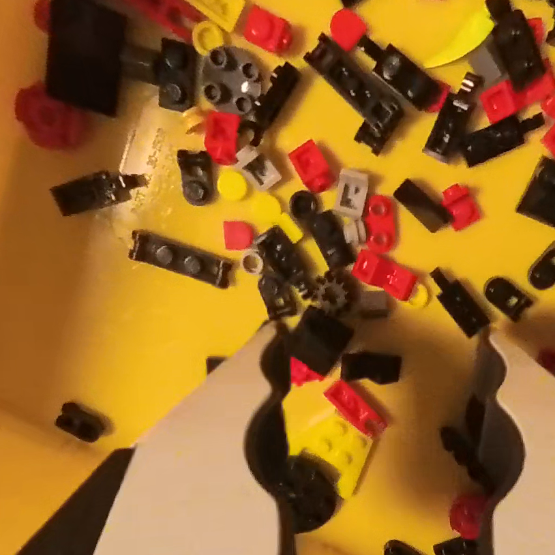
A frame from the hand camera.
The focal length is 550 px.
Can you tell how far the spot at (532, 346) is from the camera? It's roughly 156 millimetres from the lens.
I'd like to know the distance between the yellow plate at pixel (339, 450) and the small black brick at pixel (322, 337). Roughly 41 millimetres.
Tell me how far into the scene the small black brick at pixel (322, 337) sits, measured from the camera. Depth: 161 millimetres.
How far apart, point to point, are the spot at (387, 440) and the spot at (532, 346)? I'd say 56 millimetres.
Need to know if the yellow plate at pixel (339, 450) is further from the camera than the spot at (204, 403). yes
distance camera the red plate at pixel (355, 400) I'd estimate 166 millimetres.
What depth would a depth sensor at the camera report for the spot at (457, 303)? It's roughly 153 millimetres from the lens.
